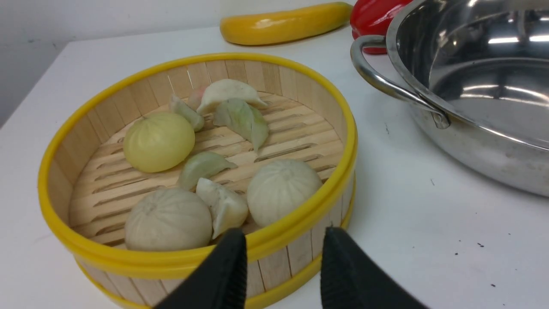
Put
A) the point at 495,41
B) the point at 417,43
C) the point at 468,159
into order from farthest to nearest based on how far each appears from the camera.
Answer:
1. the point at 495,41
2. the point at 417,43
3. the point at 468,159

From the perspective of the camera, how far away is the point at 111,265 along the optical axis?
0.705 feet

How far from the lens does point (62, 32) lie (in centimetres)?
57.1

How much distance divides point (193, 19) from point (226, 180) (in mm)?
348

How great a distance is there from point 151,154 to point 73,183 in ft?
0.252

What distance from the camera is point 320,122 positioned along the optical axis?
341 millimetres

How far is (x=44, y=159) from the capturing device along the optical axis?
277 millimetres

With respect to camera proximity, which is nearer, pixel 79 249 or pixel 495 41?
pixel 79 249

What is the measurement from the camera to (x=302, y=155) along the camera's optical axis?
315 mm

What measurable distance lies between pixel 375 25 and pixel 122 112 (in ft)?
0.917

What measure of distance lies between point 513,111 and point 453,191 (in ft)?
0.380

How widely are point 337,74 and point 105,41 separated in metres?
0.347

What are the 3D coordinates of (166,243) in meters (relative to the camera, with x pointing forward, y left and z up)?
(0.224, 0.063, -0.049)

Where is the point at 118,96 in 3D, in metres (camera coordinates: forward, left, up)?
(0.344, 0.140, 0.056)

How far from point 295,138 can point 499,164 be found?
5.99 inches

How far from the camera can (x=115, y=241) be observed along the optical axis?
26.9cm

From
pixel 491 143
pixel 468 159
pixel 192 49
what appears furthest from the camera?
pixel 192 49

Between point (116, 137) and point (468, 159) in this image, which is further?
point (116, 137)

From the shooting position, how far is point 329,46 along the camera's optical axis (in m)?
0.484

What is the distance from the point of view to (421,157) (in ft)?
1.090

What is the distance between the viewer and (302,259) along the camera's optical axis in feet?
0.797

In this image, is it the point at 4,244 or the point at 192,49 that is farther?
the point at 192,49

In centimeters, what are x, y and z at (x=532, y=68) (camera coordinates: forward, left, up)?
(38.9, -25.7, 9.1)
